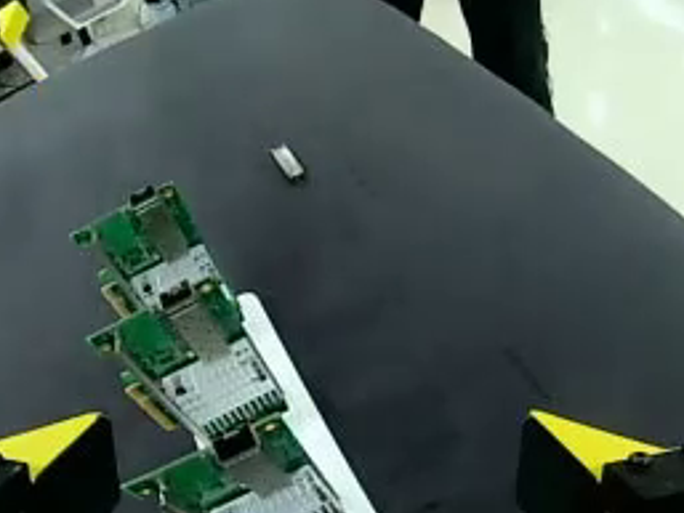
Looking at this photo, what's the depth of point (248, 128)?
0.563 meters
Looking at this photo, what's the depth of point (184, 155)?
0.559 meters
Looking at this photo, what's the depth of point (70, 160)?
0.606 meters
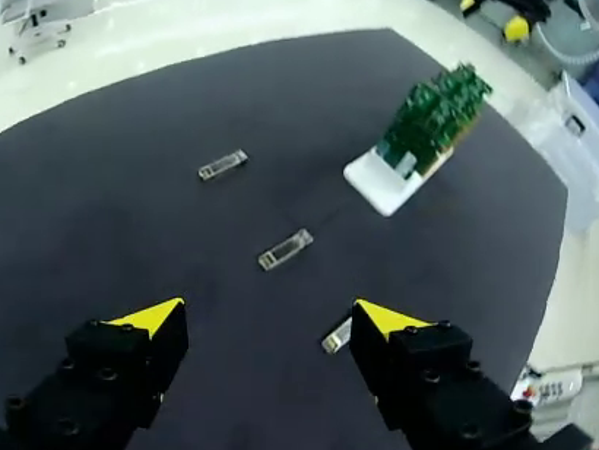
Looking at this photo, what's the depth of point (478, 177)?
0.461 meters
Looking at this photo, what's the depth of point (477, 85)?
0.343 meters
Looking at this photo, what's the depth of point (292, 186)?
0.348 meters
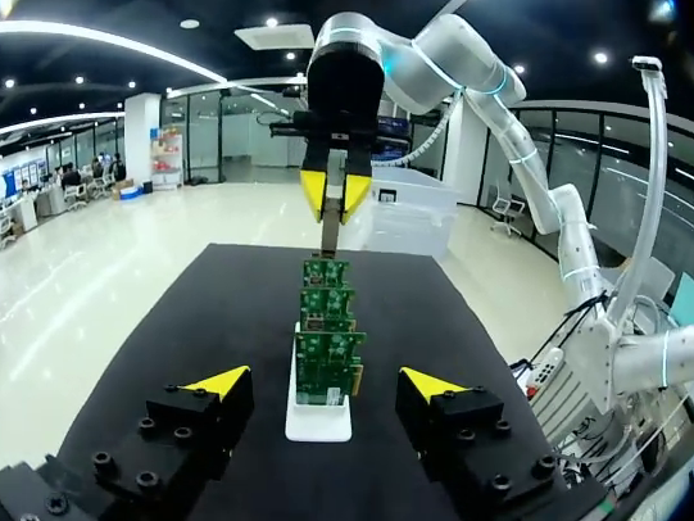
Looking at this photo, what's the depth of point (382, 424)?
0.301 meters
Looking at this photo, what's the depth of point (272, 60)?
3.824 meters
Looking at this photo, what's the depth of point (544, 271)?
2.917 meters
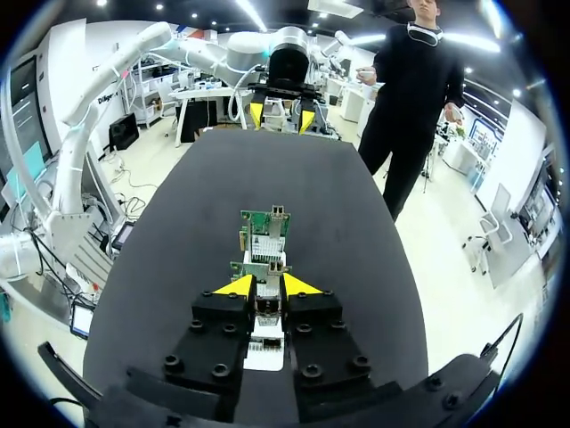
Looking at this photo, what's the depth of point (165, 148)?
2.267 meters
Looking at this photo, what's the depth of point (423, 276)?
1.095 meters
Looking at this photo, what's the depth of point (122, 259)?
0.310 meters
